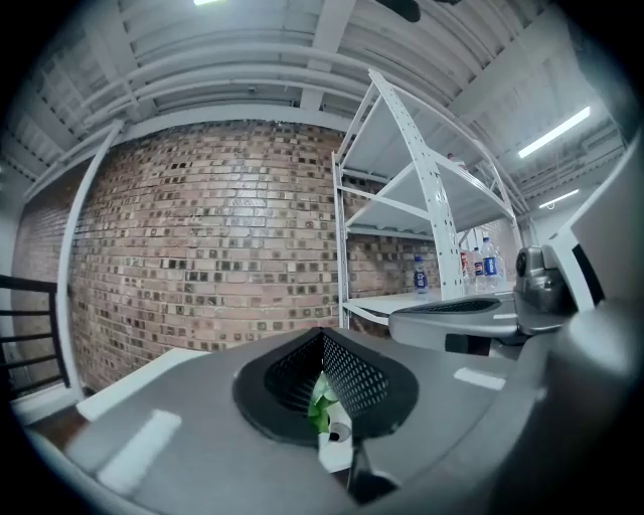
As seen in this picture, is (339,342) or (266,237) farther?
(266,237)

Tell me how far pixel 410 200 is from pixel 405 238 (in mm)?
523

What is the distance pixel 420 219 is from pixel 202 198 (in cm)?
124.0

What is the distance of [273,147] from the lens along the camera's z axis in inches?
34.76

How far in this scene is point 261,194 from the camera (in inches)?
31.72

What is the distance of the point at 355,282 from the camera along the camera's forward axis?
851mm

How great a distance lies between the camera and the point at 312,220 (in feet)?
2.80

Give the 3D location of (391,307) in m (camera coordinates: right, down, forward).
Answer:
(0.253, 0.187, 0.507)

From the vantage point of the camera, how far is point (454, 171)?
0.32 meters

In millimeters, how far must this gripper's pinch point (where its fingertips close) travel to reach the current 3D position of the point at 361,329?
809

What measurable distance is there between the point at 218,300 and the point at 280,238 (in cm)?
44.6

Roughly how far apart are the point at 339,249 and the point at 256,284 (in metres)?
0.46

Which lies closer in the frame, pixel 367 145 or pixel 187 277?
pixel 187 277

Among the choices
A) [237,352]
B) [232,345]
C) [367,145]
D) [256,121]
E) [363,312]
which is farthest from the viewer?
[256,121]

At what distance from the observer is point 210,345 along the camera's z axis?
0.60m

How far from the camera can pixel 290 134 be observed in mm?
939

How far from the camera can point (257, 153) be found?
2.777 ft

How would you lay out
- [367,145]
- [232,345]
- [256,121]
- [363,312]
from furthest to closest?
[256,121] > [367,145] > [232,345] > [363,312]

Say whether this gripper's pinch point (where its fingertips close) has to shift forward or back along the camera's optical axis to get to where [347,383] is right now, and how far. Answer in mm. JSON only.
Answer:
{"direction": "back", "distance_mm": 37}

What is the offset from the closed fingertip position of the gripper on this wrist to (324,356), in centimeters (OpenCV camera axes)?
(-0.6, 2.0, -1.2)

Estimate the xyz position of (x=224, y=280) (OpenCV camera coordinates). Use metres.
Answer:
(-0.485, 0.121, 0.681)

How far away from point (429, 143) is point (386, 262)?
77.6 centimetres

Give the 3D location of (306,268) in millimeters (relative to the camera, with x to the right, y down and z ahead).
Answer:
(-82, 64, 796)

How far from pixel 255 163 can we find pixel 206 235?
535 millimetres

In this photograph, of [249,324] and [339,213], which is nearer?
[249,324]

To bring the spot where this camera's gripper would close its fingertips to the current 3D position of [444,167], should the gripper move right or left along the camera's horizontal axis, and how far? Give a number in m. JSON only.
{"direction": "right", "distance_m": 0.336}

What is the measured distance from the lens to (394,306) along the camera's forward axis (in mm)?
512
